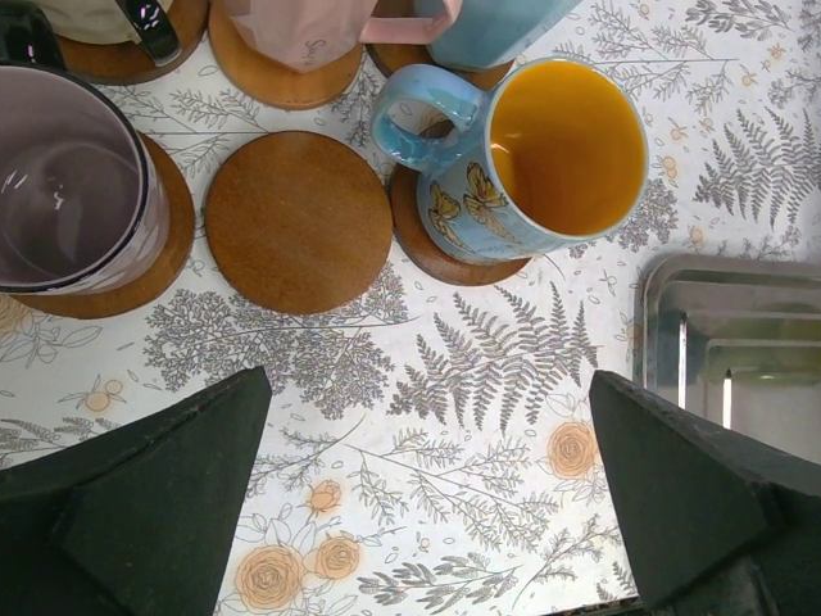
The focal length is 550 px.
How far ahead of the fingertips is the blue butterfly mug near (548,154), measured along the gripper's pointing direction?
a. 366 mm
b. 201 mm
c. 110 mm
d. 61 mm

b.

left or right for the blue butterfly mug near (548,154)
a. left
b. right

b.

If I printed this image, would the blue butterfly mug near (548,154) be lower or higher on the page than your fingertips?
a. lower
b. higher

b.

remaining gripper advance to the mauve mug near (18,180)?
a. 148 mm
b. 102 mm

a.

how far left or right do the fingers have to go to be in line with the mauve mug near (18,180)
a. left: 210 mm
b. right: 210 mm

a.

